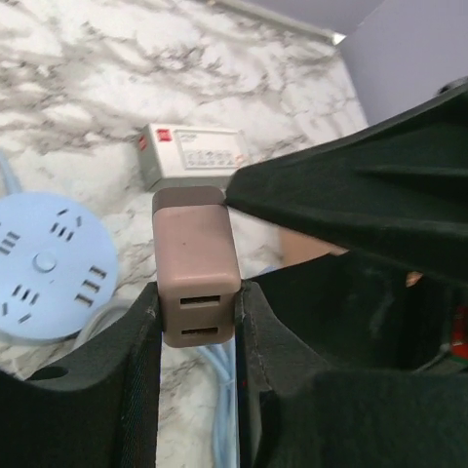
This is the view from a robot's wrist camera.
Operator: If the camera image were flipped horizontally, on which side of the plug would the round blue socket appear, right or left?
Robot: Right.
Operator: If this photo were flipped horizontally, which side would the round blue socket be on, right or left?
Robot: Right.
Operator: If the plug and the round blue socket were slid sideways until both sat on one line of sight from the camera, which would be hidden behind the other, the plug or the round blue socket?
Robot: The round blue socket.
